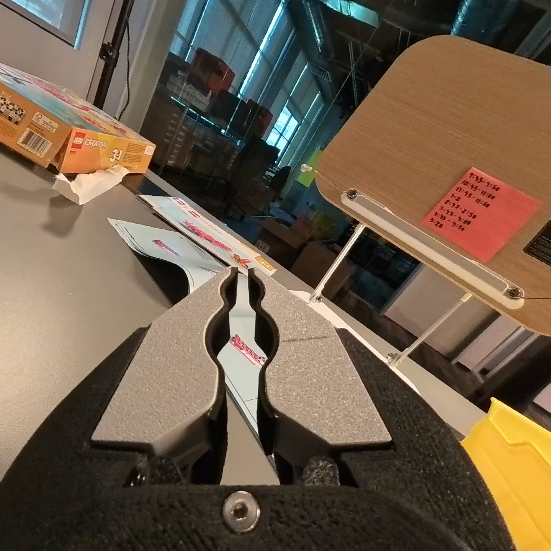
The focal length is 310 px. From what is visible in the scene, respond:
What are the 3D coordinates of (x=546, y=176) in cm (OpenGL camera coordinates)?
(27.1, 9.7, -35.4)

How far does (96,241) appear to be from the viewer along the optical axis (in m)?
0.29

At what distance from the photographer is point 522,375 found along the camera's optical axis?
2428mm

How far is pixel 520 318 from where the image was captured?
331 mm

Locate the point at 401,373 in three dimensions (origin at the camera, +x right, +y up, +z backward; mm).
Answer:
(174, -142, -450)

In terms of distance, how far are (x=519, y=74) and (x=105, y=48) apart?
0.87m

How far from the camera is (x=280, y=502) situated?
49mm

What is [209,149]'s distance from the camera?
168.95 inches

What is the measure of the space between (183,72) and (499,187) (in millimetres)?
3968

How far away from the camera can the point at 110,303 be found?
22.9 centimetres

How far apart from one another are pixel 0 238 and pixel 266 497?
279mm

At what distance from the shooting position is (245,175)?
388.5cm

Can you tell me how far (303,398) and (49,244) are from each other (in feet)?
0.89

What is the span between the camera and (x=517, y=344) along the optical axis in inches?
157.97

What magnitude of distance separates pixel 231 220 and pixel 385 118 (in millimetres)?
3559

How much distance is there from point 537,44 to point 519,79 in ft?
10.22

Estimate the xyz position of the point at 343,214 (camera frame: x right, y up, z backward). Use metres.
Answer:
(0.894, 0.820, -4.468)

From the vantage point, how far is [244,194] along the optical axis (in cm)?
417.2
